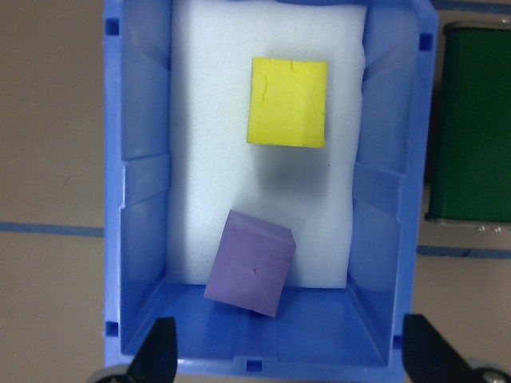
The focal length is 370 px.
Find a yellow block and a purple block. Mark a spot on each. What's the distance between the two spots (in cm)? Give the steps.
Yellow block: at (287, 101), depth: about 26.9 cm
Purple block: at (251, 261), depth: about 28.9 cm
Gap in the image plane: about 12.3 cm
Depth gap = 28.9 - 26.9 = 2.0 cm
Distance = sqrt(gap in the image plane^2 + depth gap^2) = sqrt(12.3^2 + 2.0^2) = 12.5 cm
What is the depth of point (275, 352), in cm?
25.7
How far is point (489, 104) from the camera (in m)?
0.292
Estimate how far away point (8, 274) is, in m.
0.388
